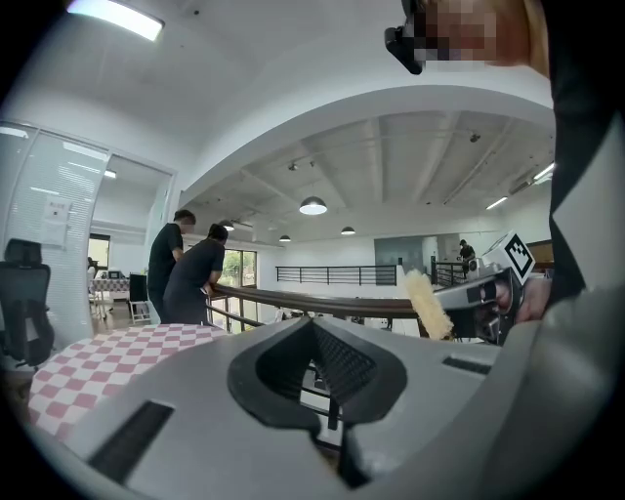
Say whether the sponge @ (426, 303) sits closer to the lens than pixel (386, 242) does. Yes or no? yes
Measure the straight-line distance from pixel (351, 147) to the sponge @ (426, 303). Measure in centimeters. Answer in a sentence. Pixel (351, 147) and the sponge @ (426, 303) sit about 348.2 cm from each other.
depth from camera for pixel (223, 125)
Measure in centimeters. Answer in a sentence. The camera is separated from pixel (223, 125) by 147.7 cm.
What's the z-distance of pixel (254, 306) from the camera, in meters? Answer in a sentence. The estimated depth of pixel (254, 306) from the camera is 5.321 m.
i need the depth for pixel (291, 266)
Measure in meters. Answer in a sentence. Seen from the camera, pixel (291, 266) lies at a depth of 6.851 m.
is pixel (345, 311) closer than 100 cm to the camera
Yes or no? yes
